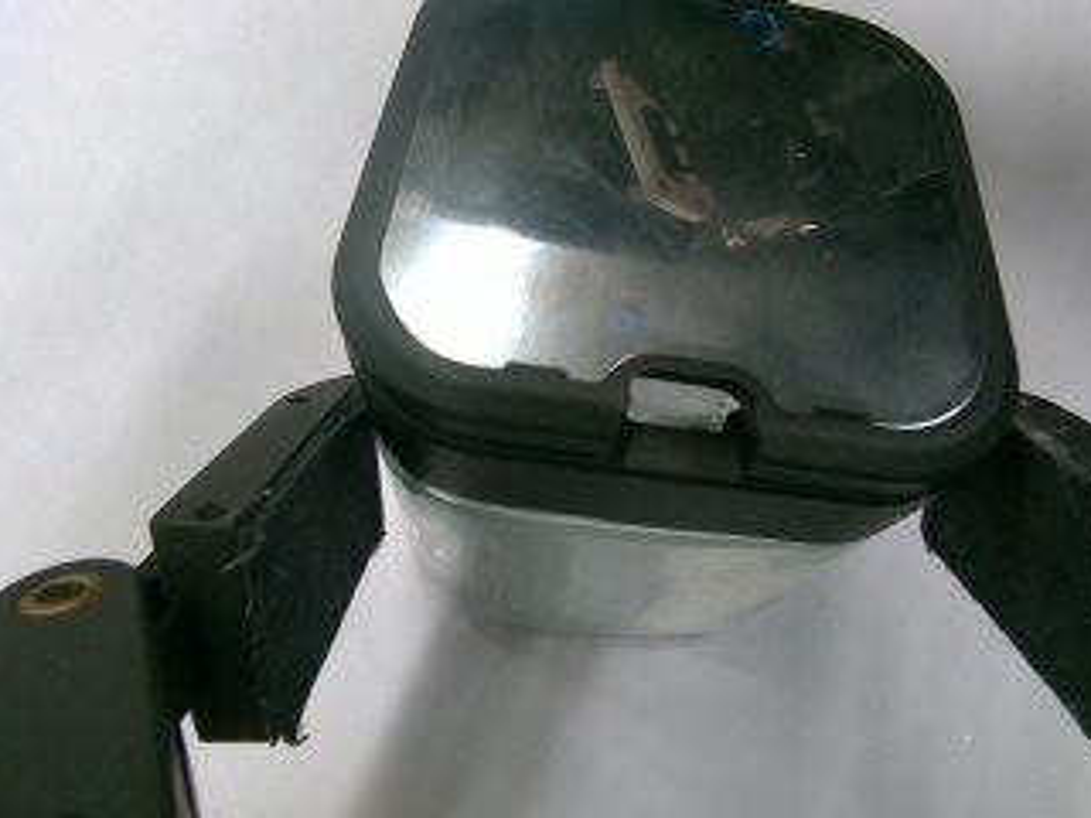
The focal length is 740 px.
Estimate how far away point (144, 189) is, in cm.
18.4
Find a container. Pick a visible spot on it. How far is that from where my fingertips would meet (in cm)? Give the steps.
Where the fingertips would meet: at (645, 422), depth: about 11.2 cm
Container: at (666, 291), depth: about 7.2 cm
Forward = object depth - fingertip depth = 7.2 - 11.2 = -4.0 cm
Right of the fingertips: about -0.1 cm
Down from the fingertips: about -1.3 cm
Distance = sqrt(forward^2 + right^2 + down^2) = sqrt((-4.0)^2 + (-0.1)^2 + (-1.3)^2) = 4.2 cm
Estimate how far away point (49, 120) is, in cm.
19.1
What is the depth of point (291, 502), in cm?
7.3
